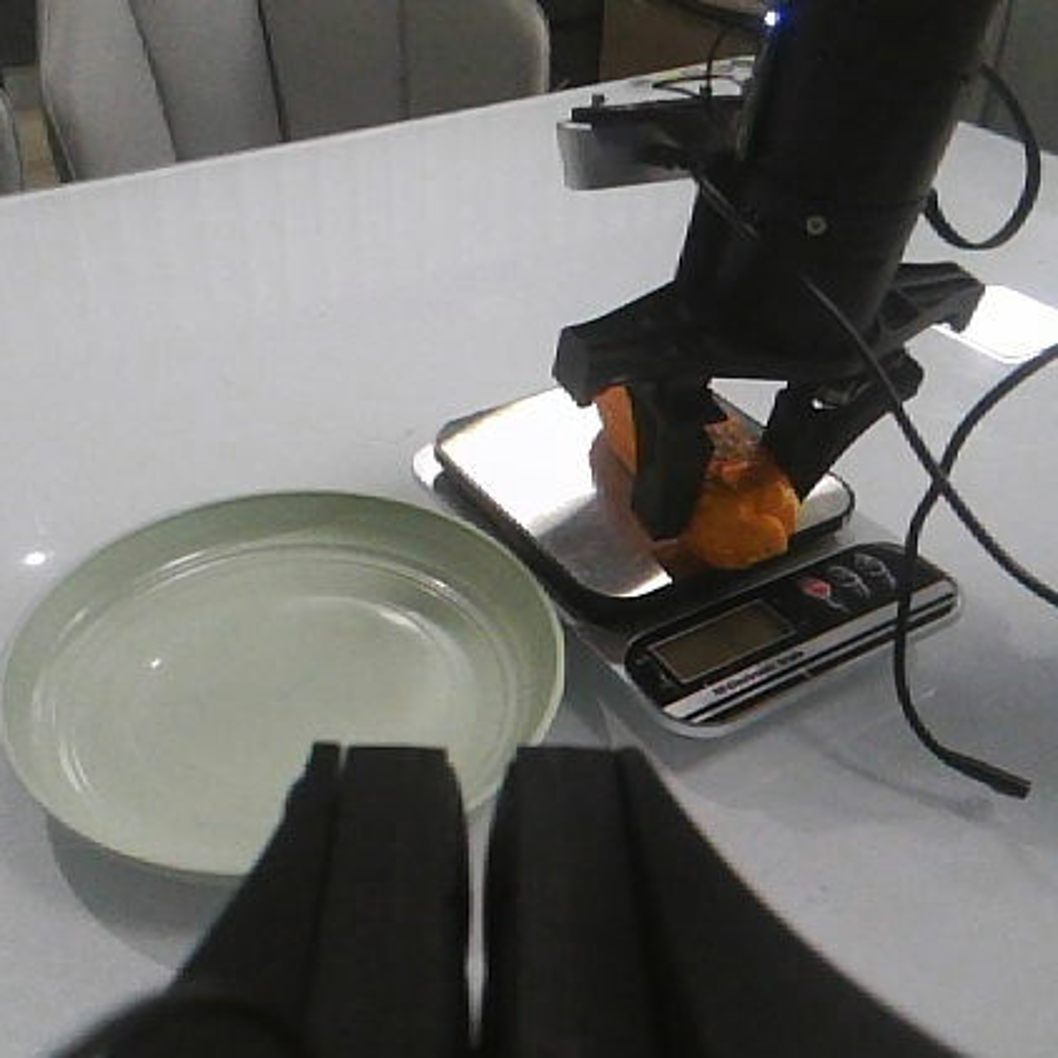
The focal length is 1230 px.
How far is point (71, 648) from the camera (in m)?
0.451
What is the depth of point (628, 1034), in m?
0.080
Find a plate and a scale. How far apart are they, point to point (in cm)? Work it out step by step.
Plate: at (239, 633), depth ≈ 47.4 cm
Scale: at (713, 645), depth ≈ 44.9 cm
Gap in the image plane ≈ 17.8 cm
Depth gap = 47.4 − 44.9 = 2.5 cm
Straight-line distance = √(gap in the image plane² + depth gap²) = √(17.8² + 2.5²) = 18.0 cm
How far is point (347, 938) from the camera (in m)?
0.084
